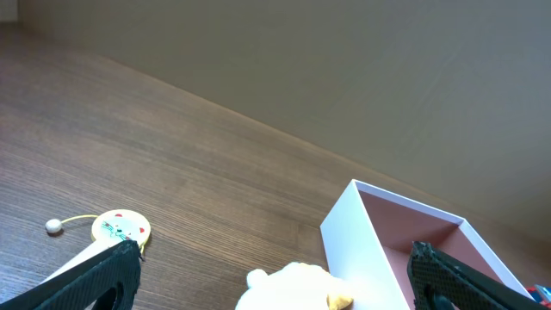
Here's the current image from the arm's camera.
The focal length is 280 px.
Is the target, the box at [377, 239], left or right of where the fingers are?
Right, no doubt.
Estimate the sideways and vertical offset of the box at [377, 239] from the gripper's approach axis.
Move 9.9 centimetres to the right and 12.2 centimetres down.
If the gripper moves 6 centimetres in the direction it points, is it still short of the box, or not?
yep
